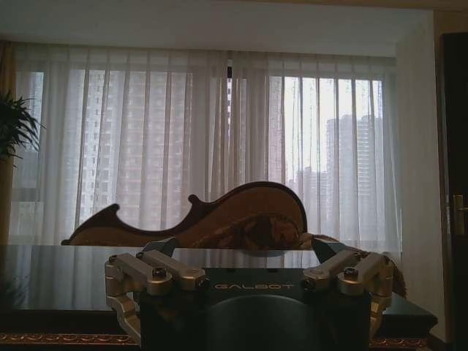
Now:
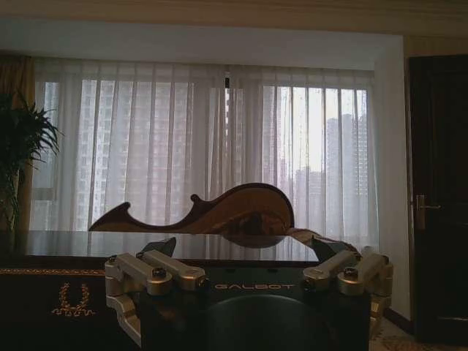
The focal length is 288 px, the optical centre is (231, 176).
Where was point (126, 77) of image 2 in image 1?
[118, 66]
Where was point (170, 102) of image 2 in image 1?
[166, 94]
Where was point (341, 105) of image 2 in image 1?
[355, 97]
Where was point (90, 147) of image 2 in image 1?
[77, 142]
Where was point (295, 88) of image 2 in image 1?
[304, 78]
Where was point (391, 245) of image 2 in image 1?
[419, 253]
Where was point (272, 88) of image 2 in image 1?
[279, 77]
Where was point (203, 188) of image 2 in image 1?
[203, 189]
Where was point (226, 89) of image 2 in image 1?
[228, 79]
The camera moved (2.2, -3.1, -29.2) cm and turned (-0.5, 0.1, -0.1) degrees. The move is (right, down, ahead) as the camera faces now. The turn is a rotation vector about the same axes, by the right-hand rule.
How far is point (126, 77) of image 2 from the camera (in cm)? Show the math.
Match in image 1: (118, 66)
Lens distortion: small
With the camera's turn undone = (118, 66) rotated by (0.5, -0.1, 0.1) degrees = (117, 63)
Parallax in y = 63 - 77 = -14 px
Pixels from centre = 63 - 176 = -113 px
Depth = (focal length * move down - pixels from centre * move ahead) / parallax = (288 * (-3.1) - (-113) * (-29.2)) / (-14) = (-892.8 - 3299.6) / (-14) = -4192.4 / (-14) = 299.5 cm
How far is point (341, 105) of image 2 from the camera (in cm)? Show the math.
Match in image 1: (355, 97)
Lens distortion: small
With the camera's turn undone = (355, 97) rotated by (0.5, -0.1, 0.1) degrees = (355, 95)
Parallax in x = 355 - 341 = 14 px
Pixels from centre = 355 - 231 = 124 px
Depth = (focal length * move right - pixels from centre * move ahead) / parallax = (288 * 2.2 - 124 * (-29.2)) / 14 = (633.6 - (-3620.8)) / 14 = 4254.4 / 14 = 303.9 cm
